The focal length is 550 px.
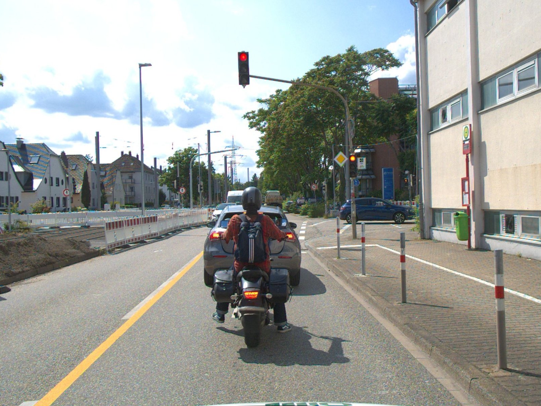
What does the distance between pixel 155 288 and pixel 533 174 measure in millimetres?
8266

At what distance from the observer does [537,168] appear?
38.1 feet

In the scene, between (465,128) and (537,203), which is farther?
(465,128)

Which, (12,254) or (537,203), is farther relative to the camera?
(12,254)

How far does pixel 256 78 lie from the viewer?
20.0 m

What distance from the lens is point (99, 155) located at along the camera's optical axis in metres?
57.1

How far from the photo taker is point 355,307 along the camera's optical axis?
7963mm

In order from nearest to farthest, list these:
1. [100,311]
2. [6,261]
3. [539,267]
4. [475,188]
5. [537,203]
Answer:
[100,311], [539,267], [537,203], [6,261], [475,188]

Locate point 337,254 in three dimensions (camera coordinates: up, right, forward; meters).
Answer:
(-1.34, 1.82, 14.88)

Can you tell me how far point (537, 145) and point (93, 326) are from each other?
9570 millimetres

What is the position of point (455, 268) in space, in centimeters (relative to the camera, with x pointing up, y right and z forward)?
(-126, 376, 1104)

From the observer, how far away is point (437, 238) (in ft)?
59.5

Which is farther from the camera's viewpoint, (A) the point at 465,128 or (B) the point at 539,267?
(A) the point at 465,128

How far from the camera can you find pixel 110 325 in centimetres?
694

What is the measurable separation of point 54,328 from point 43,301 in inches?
90.1

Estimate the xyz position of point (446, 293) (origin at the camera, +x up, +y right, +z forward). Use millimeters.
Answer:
(-1301, 2671, 8244)

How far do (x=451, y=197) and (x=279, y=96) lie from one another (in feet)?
185

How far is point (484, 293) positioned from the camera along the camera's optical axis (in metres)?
8.01

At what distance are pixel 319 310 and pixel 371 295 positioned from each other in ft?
3.58

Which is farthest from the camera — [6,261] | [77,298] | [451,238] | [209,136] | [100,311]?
[209,136]

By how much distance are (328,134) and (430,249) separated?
45.7m

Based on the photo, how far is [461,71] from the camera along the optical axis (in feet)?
51.4

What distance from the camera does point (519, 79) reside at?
14597mm
